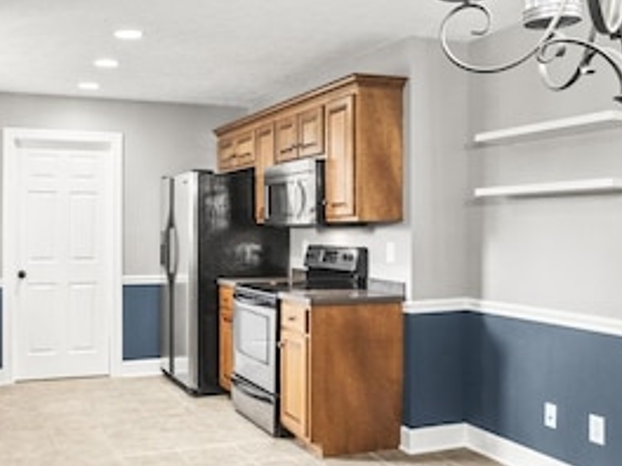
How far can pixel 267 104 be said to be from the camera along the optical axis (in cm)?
657

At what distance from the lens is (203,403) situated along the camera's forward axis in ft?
18.3

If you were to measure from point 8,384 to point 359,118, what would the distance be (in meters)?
3.68

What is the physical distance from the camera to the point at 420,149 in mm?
4480

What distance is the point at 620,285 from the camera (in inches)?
143

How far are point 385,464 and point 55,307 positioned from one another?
3.39 metres

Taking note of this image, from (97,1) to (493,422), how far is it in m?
3.13

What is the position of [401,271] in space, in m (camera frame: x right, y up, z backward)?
(0.52, -0.23, -4.59)

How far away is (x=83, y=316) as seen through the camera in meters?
6.42

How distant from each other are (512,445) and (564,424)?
16.4 inches

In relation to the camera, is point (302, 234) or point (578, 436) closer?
point (578, 436)

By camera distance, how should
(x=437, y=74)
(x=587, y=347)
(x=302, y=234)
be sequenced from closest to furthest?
(x=587, y=347), (x=437, y=74), (x=302, y=234)

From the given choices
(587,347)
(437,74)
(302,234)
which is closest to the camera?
(587,347)

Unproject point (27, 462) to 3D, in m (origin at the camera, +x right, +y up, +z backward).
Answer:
(-1.57, -1.27, -4.07)

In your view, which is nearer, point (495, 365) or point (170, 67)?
point (495, 365)

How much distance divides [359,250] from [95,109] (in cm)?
284

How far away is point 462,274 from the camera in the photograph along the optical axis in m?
4.60

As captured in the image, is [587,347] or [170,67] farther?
[170,67]

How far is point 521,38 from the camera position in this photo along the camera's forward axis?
14.0 feet

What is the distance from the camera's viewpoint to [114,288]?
6.48 metres

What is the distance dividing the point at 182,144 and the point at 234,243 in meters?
1.30

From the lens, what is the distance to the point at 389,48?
15.5 feet

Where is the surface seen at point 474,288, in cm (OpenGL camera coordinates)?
(94, -32, -458)
